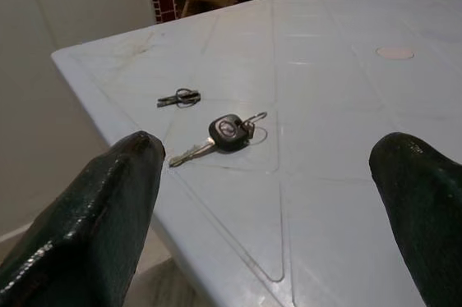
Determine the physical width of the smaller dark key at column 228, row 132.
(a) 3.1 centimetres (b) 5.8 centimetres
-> (a)
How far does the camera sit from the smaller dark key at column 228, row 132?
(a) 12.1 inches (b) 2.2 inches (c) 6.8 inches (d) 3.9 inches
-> (a)
